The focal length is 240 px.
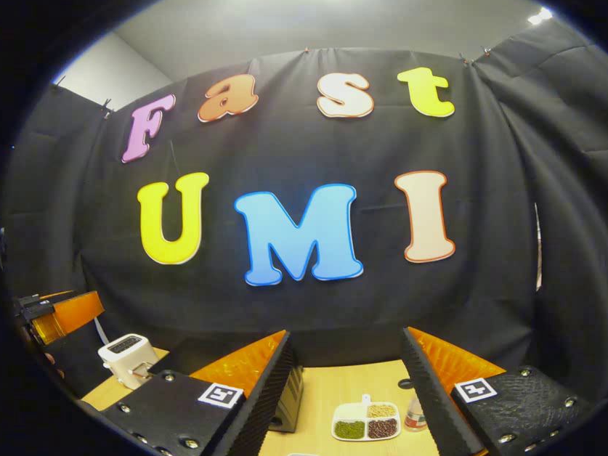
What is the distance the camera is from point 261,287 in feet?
2.164

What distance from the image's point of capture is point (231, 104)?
68.3 centimetres

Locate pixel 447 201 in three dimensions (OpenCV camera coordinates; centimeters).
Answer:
(44.1, -9.9, 62.3)

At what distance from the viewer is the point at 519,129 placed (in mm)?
487

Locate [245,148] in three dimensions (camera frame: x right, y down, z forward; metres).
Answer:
(-0.188, -0.279, 0.676)

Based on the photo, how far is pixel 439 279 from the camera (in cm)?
60.9

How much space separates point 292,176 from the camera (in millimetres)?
665

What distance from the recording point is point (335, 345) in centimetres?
62.9

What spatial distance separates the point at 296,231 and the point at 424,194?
40.3cm

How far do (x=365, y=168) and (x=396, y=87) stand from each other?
0.408 m

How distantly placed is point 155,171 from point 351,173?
2.286 feet

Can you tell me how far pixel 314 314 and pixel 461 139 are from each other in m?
0.820

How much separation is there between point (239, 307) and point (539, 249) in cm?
104.3

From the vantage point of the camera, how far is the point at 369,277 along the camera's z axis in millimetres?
635

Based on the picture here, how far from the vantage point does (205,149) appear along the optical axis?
0.686m

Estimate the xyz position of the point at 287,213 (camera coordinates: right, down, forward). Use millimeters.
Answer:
(-48, -46, 663)

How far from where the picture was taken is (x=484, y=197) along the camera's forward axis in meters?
0.589

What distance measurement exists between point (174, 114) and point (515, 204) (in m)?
1.299
